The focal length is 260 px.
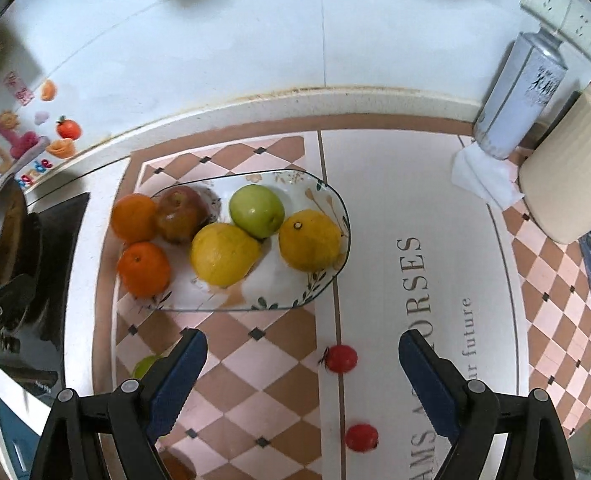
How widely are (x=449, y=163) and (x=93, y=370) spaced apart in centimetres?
59.0

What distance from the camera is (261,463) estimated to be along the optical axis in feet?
0.642

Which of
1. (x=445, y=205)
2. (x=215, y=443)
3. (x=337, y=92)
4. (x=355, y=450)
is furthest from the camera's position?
(x=337, y=92)

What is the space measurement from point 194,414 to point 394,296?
25.7 centimetres

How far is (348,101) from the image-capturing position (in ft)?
1.114

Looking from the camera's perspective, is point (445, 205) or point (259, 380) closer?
point (259, 380)

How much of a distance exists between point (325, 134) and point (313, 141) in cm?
2.2

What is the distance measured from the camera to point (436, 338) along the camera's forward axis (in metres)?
0.230

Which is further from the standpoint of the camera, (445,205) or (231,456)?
(445,205)

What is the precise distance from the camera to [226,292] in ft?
0.858

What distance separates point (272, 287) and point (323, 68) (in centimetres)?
29.2

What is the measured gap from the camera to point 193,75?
11.24 inches

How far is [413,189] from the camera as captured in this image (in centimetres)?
30.2

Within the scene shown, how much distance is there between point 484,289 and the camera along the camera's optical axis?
0.242 m

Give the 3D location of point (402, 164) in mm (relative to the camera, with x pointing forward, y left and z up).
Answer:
(318, -142, 104)

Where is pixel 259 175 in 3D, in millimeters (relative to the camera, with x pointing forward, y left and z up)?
(298, 43, 77)

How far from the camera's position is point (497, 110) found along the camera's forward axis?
0.251 metres

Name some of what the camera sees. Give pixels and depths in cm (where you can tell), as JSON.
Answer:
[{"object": "white tissue", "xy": [484, 177], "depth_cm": 28.7}, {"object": "cream board", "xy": [580, 177]}, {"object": "pale bottle", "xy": [517, 97]}, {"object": "glass plate", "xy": [327, 273]}, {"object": "reddish apple", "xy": [180, 214], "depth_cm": 25.1}, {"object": "green apple", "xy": [256, 210], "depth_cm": 25.0}]
